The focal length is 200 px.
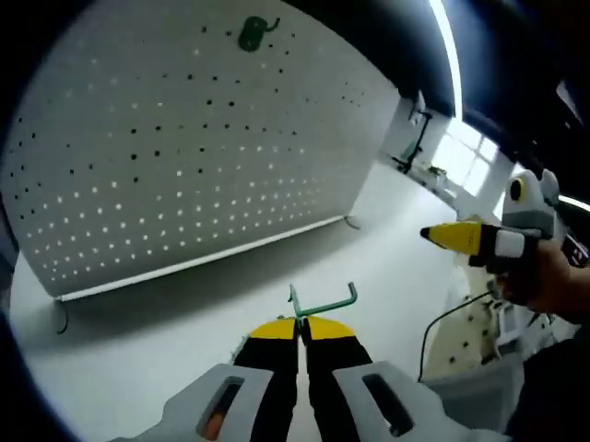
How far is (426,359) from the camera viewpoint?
0.742ft

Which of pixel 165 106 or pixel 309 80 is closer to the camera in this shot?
pixel 165 106

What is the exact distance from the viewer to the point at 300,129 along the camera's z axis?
25.6 cm

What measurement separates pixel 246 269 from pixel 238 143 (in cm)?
19.3

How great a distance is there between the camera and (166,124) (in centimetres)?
13.9

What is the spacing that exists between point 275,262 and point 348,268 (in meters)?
0.150

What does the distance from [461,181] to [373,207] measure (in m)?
4.631

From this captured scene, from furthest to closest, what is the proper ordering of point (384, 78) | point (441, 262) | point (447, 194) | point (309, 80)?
point (447, 194)
point (441, 262)
point (384, 78)
point (309, 80)

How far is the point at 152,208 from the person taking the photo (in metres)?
0.179

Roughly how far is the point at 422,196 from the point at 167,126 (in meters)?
1.479

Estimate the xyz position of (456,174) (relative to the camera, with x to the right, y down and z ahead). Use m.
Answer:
(3.838, -1.227, 3.468)

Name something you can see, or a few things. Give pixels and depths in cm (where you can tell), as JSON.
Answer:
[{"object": "pegboard", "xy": [183, 157], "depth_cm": 17.4}, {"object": "green hook", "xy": [324, 308]}]

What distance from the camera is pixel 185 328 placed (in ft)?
0.629

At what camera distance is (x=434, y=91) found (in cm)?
292.9

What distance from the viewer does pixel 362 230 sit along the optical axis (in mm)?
519

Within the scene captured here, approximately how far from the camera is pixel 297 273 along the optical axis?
32.9 cm

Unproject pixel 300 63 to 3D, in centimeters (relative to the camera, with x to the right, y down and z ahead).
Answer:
(0.4, -20.0, 18.2)

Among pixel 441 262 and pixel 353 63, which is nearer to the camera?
pixel 353 63
